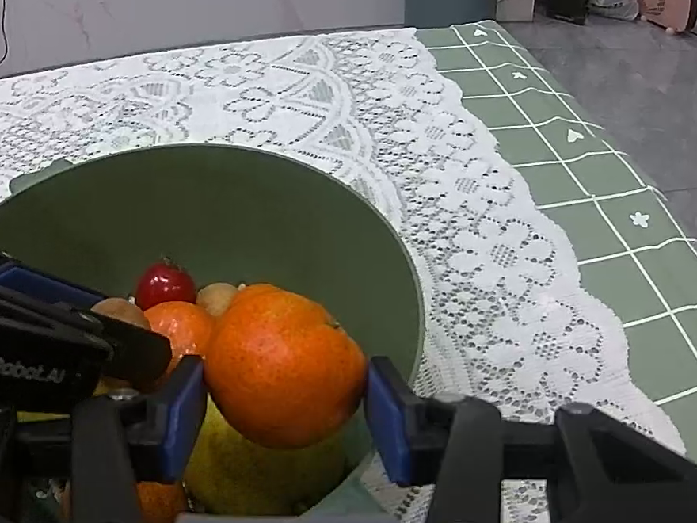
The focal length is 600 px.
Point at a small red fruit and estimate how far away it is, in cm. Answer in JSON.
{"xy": [161, 284], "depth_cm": 27.7}
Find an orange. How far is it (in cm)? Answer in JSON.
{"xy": [285, 373], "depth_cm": 13.2}
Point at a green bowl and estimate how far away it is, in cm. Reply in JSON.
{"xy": [232, 212], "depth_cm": 28.2}
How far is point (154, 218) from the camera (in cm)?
28.8
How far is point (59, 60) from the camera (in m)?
1.583
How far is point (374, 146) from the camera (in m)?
0.415
